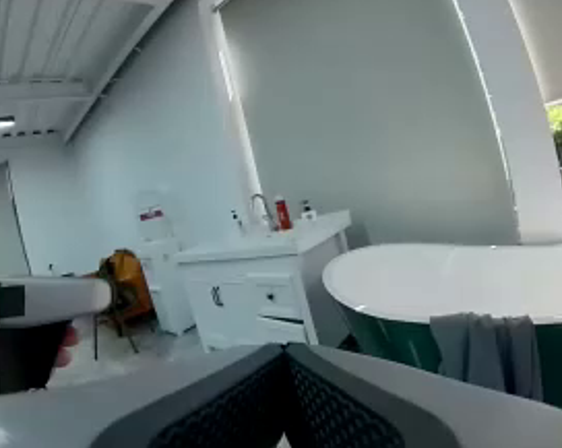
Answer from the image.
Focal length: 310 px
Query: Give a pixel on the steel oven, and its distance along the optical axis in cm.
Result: not found
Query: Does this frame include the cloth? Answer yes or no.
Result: yes
